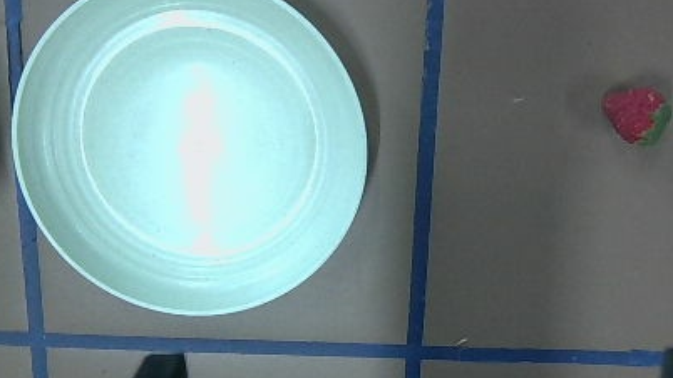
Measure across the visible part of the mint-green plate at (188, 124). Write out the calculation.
Real span ≈ 19.7 cm
Edge pixels: (12, 143), (365, 143)
Apparent span = 365 − 12 = 353 px
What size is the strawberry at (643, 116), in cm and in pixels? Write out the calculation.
Real span ≈ 3.4 cm
Edge pixels: (606, 116), (670, 116)
Apparent span = 670 − 606 = 64 px
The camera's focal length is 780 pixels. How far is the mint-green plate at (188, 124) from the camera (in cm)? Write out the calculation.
Depth = focal length × real span ÷ apparent span = 780 × 19.7 ÷ 353 = 43.5 cm
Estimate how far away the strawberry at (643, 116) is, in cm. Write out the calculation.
Depth = focal length × real span ÷ apparent span = 780 × 3.4 ÷ 64 = 41.4 cm
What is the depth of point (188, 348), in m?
0.495
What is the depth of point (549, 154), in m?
0.462
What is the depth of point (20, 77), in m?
0.424
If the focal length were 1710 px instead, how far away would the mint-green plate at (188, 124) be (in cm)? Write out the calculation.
Depth = focal length × real span ÷ apparent span = 1710 × 19.7 ÷ 353 = 95.4 cm
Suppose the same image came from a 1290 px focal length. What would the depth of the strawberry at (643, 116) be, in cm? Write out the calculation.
Depth = focal length × real span ÷ apparent span = 1290 × 3.4 ÷ 64 = 68.5 cm
